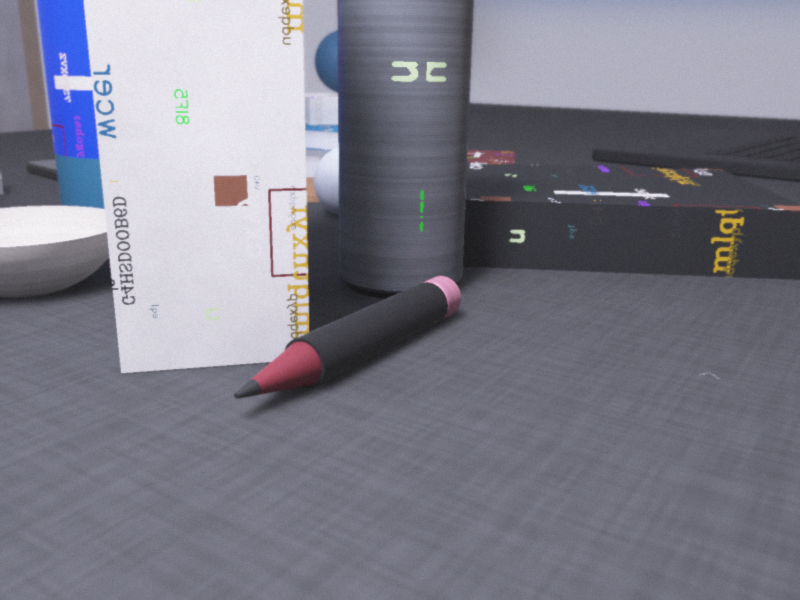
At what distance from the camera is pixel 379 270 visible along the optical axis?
0.30 metres

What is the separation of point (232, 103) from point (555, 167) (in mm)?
288

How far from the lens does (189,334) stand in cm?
23.5

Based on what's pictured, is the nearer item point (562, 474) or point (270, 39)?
point (562, 474)

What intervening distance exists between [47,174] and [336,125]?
0.24 meters

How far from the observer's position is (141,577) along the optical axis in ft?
0.47

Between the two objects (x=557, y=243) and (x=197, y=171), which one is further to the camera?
(x=557, y=243)

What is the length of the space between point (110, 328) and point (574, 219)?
20.5 cm

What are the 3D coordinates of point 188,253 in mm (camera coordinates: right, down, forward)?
(-63, -14, 228)

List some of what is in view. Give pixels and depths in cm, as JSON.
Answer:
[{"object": "marker", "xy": [355, 338], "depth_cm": 23.4}]

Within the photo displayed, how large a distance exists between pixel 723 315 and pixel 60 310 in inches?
10.07

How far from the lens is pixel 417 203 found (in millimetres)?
296

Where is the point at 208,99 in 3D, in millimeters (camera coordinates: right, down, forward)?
(-54, -57, 216)

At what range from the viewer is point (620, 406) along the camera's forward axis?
0.22 metres

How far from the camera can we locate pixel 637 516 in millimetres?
166

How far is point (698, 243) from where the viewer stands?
0.35 meters

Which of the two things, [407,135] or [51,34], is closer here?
[407,135]

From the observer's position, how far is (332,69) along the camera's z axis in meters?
0.68
